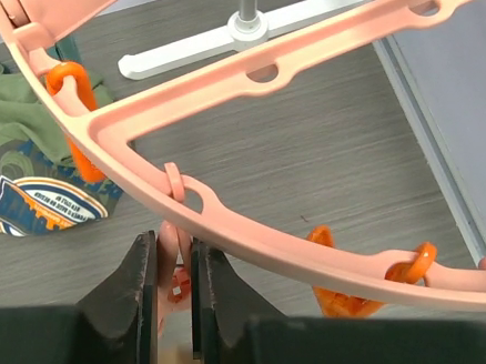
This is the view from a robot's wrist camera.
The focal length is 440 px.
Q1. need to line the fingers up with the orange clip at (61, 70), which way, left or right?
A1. Left

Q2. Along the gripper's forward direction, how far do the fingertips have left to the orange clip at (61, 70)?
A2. ~3.3 centimeters

